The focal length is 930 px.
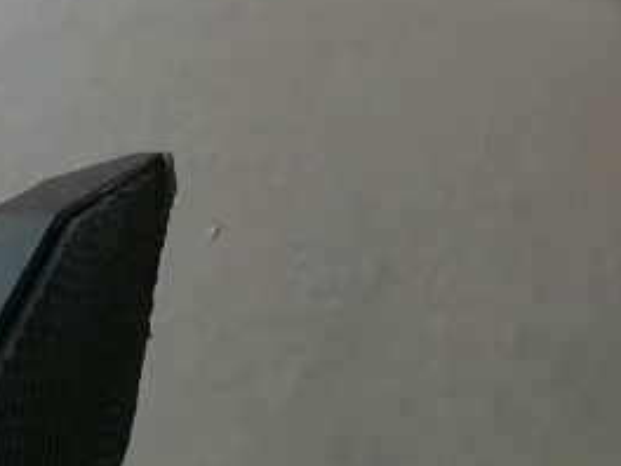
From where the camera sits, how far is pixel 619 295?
17.1cm

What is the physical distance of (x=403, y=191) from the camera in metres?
0.18

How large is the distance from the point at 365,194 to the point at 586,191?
45mm

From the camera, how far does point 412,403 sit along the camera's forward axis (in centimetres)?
15.6

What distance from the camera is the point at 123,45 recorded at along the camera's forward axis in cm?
20.3

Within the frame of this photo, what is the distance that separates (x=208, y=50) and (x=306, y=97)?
0.03 m

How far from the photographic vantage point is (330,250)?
174mm

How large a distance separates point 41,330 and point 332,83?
13.6cm

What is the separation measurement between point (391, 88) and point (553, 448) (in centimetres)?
8.4

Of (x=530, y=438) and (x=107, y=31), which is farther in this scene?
(x=107, y=31)

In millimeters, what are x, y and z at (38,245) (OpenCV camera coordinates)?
(-21, 1, 76)

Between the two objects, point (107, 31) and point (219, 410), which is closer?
point (219, 410)

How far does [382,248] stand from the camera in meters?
0.17

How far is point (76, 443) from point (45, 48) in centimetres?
14.0

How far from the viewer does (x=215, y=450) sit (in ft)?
0.49

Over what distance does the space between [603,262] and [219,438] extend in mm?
78

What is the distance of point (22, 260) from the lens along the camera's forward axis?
75 millimetres

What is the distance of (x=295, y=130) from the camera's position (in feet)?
0.63

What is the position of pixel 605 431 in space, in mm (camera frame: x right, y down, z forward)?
(49, 33, 155)

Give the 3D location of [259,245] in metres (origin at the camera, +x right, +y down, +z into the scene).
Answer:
(-0.009, 0.002, 0.173)
